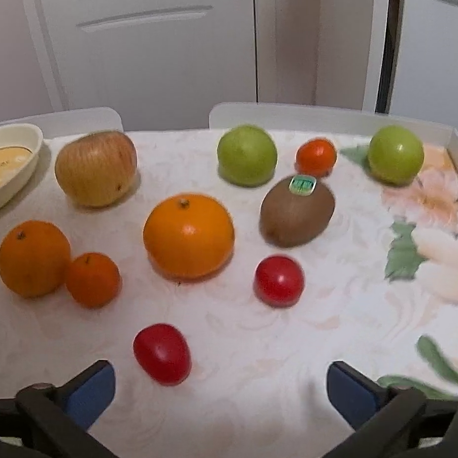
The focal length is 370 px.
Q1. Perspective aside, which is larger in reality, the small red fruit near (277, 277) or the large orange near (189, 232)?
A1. large orange

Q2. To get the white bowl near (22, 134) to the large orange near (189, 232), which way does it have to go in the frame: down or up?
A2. down

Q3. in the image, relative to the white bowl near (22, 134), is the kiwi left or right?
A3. right

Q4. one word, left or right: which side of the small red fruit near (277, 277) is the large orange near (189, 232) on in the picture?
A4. left

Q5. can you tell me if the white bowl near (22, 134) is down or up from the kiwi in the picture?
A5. up

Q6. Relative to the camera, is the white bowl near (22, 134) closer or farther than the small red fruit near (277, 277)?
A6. farther

